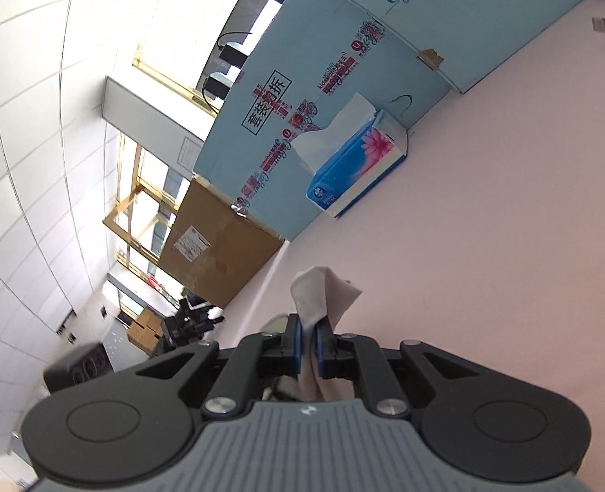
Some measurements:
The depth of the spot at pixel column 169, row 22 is 235.5 centimeters.
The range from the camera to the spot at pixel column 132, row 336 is 375.7 centimeters.
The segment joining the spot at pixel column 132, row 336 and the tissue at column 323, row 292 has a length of 469.0 centimeters.
